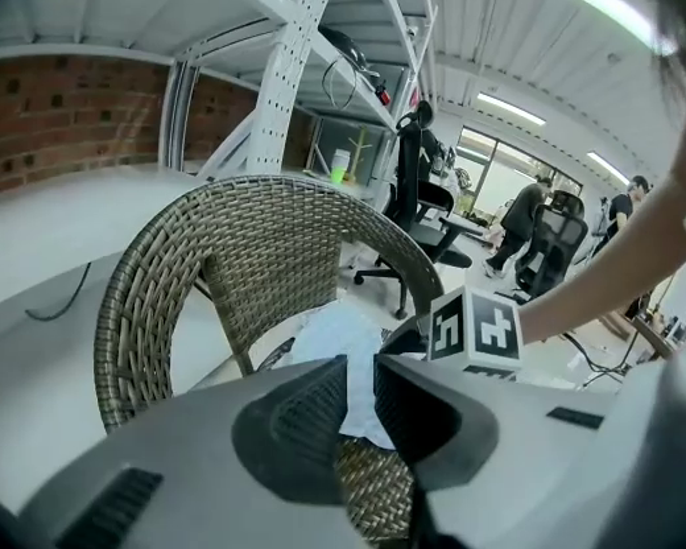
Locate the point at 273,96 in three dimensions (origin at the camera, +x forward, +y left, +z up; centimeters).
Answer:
(30.4, 14.6, 35.3)

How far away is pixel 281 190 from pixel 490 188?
5.332 meters

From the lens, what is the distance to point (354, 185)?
3.395 feet

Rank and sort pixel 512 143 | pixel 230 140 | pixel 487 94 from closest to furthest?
pixel 230 140 < pixel 487 94 < pixel 512 143

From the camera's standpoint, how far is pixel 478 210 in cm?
410.8

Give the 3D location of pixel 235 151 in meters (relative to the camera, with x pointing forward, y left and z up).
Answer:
(0.415, 0.275, 0.303)

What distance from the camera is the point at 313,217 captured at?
1.192ft

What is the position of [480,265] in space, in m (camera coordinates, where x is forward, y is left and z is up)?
(2.462, -1.954, 0.097)

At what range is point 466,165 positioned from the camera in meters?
3.805

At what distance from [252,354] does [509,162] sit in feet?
18.622

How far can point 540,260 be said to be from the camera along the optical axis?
45.05 inches

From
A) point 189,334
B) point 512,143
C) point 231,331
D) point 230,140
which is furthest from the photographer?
point 512,143

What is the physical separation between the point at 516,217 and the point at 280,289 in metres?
2.585

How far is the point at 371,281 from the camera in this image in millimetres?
1415

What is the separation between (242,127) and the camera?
348 mm

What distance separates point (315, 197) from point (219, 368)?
1.862 ft

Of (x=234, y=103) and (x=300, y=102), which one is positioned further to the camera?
(x=300, y=102)

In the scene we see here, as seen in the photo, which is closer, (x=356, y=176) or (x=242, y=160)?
(x=242, y=160)

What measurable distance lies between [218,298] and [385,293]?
3.864 feet

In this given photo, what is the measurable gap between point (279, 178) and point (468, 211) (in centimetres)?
525.8

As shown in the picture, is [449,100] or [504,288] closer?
[504,288]

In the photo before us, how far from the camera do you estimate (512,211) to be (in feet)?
5.843

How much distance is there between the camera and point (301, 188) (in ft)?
1.097
